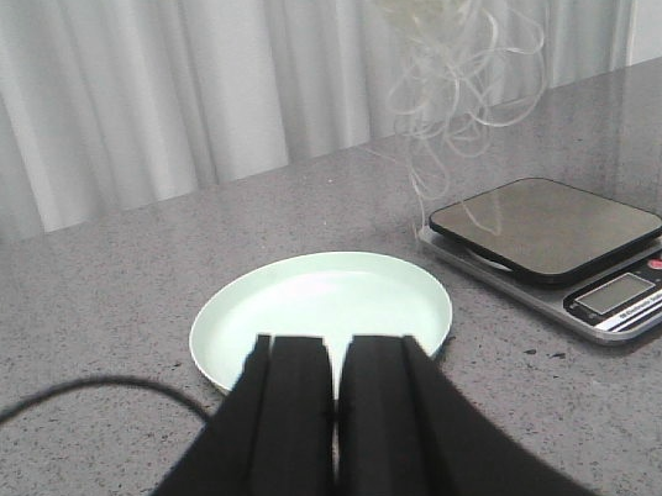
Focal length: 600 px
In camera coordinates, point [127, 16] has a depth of 0.661 meters.
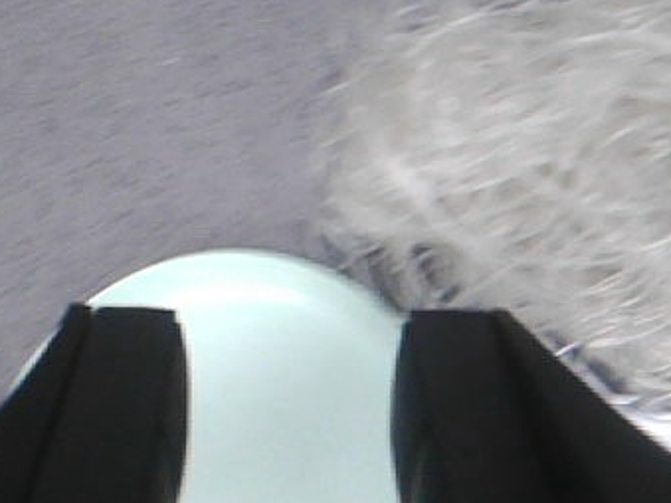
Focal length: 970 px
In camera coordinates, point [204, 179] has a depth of 0.433 meters.
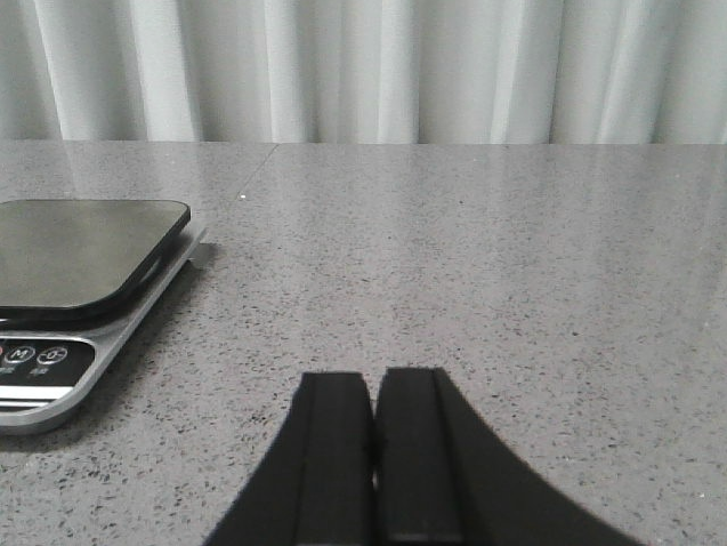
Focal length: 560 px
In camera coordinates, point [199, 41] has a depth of 0.672 meters.
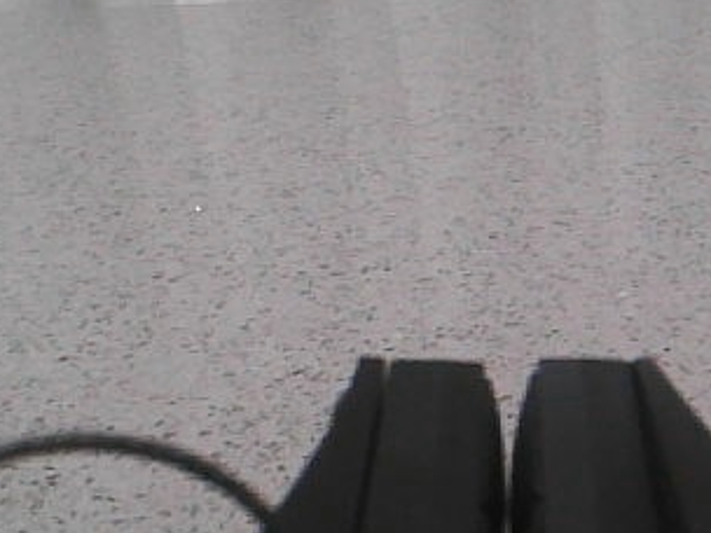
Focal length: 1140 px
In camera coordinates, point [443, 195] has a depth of 0.420 meters.
